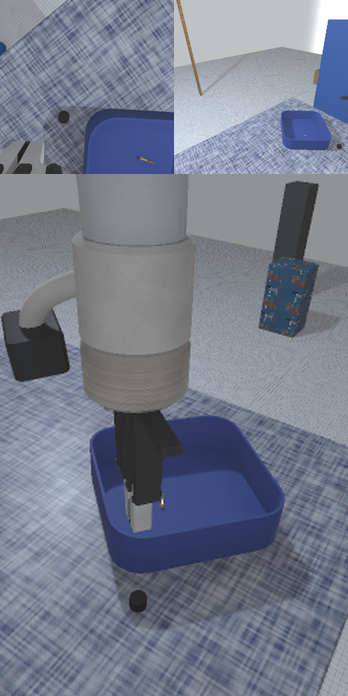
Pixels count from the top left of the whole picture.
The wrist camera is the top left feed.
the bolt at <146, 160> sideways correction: 5.8 in to the right.
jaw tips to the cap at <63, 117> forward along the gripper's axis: 4.8 in.
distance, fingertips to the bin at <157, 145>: 8.3 in.
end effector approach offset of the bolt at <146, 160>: 4.8 in.
